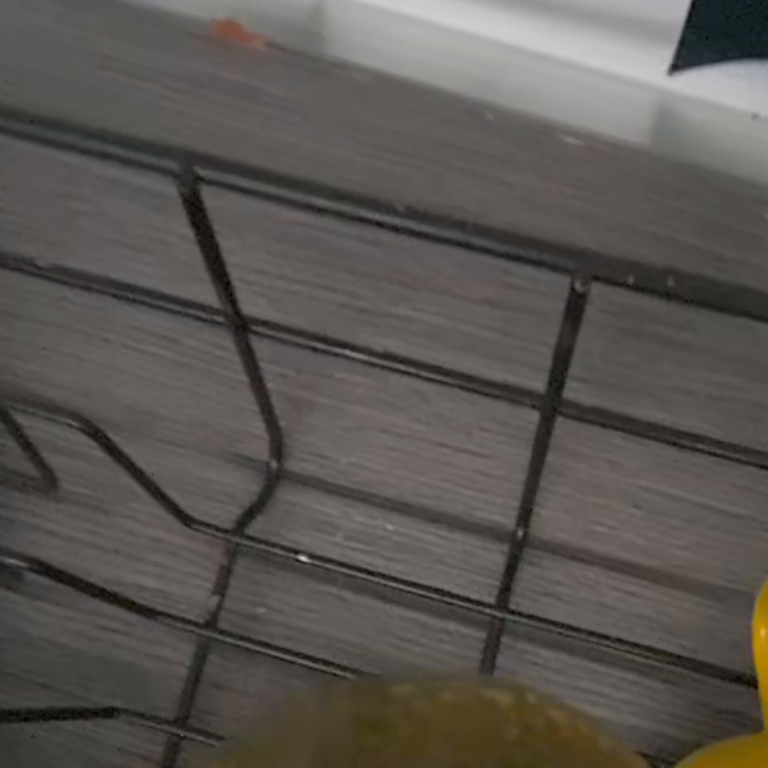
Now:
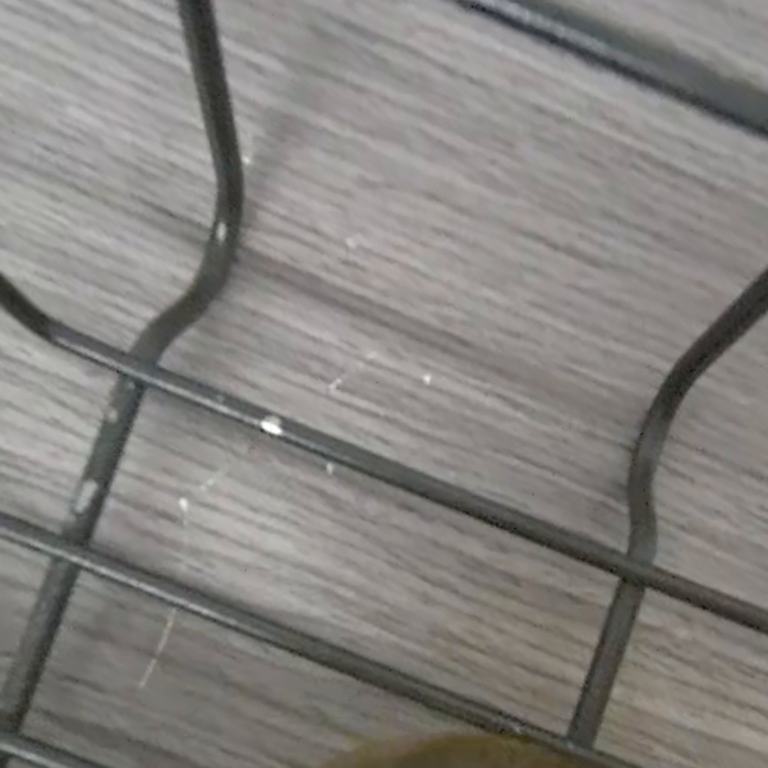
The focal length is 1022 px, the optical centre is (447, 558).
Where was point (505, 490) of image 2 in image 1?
[435, 582]
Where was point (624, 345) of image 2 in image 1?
[496, 497]
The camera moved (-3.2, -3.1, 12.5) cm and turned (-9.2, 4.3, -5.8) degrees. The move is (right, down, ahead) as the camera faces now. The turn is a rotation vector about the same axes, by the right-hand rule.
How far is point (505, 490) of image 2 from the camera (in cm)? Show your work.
Match in image 1: (435, 582)
Lens distortion: small
Without the rotation = (435, 582) rotated by (9.2, -4.3, 5.8) degrees = (364, 412)
Disparity in x = 364 − 505 = -141 px
Pixels from centre = 364 − 447 = -83 px
Depth = (focal length × move right − pixels from centre × move ahead) / disparity = (1022 × (-3.2) − (-83) × 12.5) / (-141) = (-3270.4 − (-1037.5)) / (-141) = -2232.9 / (-141) = 15.8 cm
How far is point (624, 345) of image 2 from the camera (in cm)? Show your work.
Match in image 1: (496, 497)
Lens distortion: small, but non-square pixels can throw off triangulation
Depth ≈ 16.1 cm
